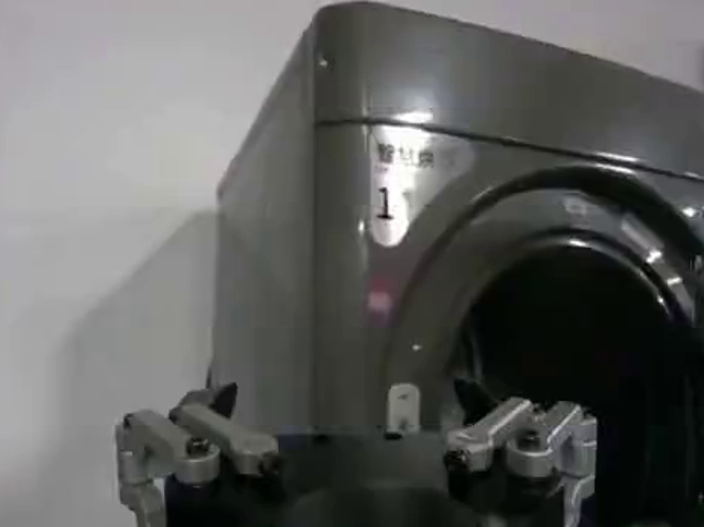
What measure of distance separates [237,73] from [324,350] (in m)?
0.99

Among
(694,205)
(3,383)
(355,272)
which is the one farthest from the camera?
(3,383)

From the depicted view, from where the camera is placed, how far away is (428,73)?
53.4 centimetres

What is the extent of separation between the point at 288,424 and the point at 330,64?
1.241 ft

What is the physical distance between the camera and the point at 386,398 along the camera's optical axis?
0.48 metres

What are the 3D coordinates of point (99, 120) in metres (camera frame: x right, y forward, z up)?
(-0.568, 1.093, 0.321)

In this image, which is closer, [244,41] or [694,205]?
[694,205]

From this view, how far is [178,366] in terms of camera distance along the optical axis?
1.08m

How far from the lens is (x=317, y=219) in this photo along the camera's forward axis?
0.49m

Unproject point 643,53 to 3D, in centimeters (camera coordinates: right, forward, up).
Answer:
(110.5, 196.5, 79.7)

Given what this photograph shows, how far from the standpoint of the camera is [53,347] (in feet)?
3.25

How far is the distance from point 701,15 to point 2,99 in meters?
2.54

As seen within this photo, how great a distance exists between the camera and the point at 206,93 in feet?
3.94

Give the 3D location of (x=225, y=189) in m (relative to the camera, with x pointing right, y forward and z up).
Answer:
(-0.263, 1.029, 0.154)

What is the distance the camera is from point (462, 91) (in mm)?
547

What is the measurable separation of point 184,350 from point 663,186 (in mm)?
930

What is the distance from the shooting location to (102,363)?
1.02 m

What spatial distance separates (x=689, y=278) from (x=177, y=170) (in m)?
1.00

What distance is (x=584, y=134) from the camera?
613mm

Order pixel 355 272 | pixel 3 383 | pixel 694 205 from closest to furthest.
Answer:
pixel 355 272 → pixel 694 205 → pixel 3 383

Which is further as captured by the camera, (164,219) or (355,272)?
(164,219)

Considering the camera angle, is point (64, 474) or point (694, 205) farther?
point (64, 474)

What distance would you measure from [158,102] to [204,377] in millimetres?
647
